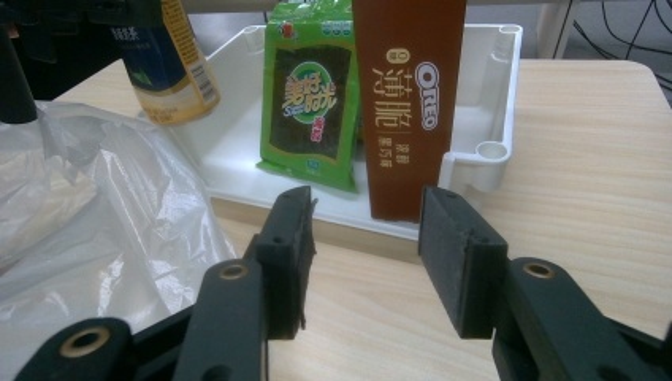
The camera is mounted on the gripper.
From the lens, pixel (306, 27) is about 11.0 inches away.
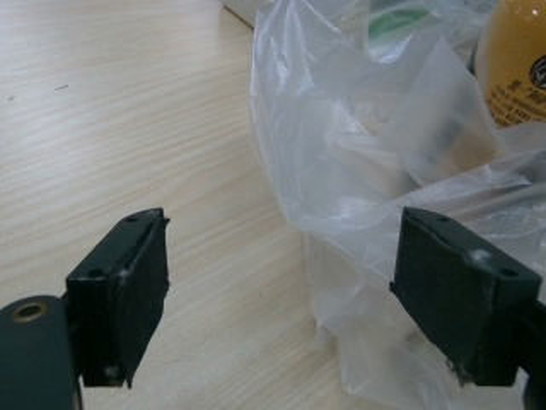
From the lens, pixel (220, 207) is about 8.2 inches away.
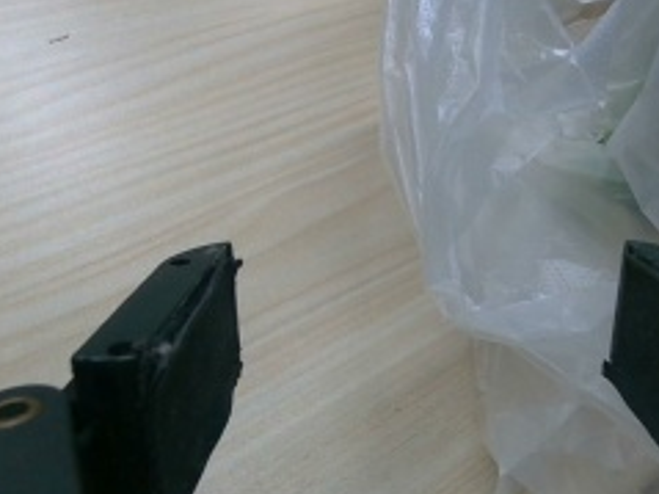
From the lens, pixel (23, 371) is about 6.6 inches away.
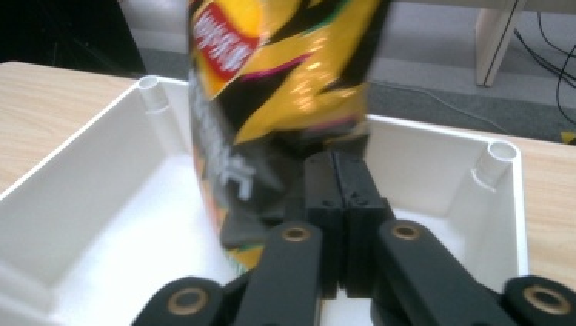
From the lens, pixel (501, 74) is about 57.3 inches away.
